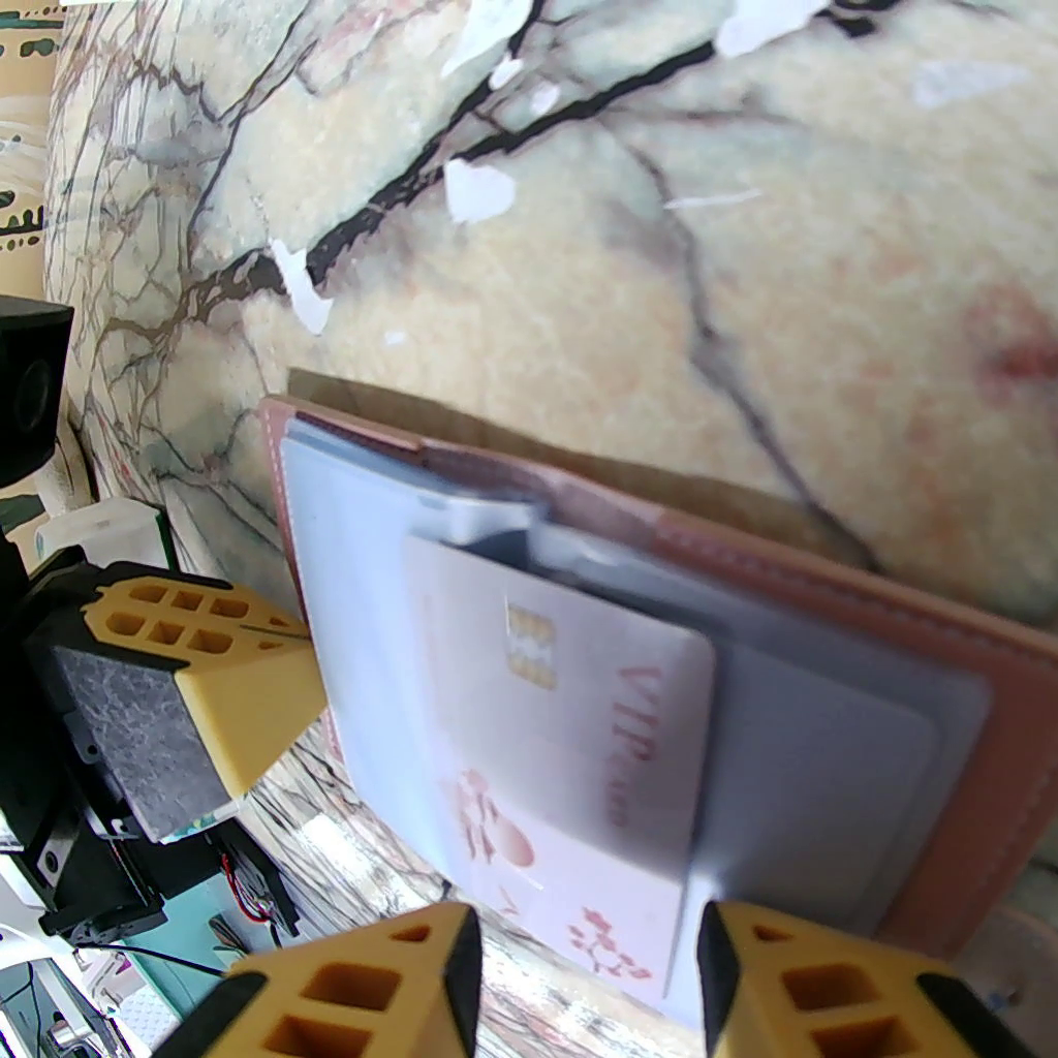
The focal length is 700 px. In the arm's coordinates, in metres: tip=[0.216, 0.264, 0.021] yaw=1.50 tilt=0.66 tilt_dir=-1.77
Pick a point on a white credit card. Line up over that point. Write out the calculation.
White credit card: at (580, 724)
Where the gripper would land: (648, 843)
Gap right in the picture ≈ -0.012 m
Gap up in the picture ≈ 0.018 m
Picture right, in the arm's axes = (cos(yaw), sin(yaw)) = (cos(1.50), sin(1.50)) = (0.071, 0.997)
Picture up, in the arm's axes = (-sin(yaw), cos(yaw)) = (-0.997, 0.071)
Move = gap right × picture right + gap up × picture up = -0.012 × (0.071, 0.997) + 0.018 × (-0.997, 0.071) = (-0.019, -0.011) m
Target = tip + move = (0.216, 0.264) + (-0.019, -0.011) = (0.197, 0.253) m
Length of the move = √((-0.019)² + (-0.011)²) = 0.022 m
Already lined up (within 0.02 m)? 0.022 ≥ 0.02, so no
